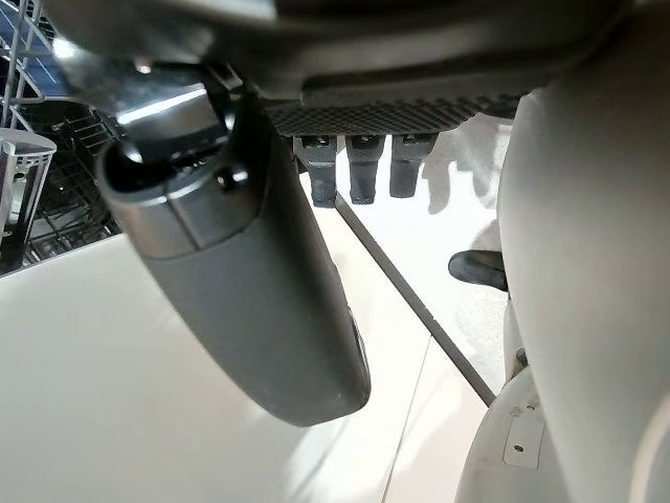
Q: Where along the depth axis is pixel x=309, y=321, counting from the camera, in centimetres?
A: 6.6
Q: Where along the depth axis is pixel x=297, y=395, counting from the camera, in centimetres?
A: 7.6
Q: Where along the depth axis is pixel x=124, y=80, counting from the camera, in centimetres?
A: 4.6
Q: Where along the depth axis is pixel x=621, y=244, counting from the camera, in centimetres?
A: 8.0
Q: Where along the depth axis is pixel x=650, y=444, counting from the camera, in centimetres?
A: 7.2
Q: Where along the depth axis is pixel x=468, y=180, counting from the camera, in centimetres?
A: 58.6
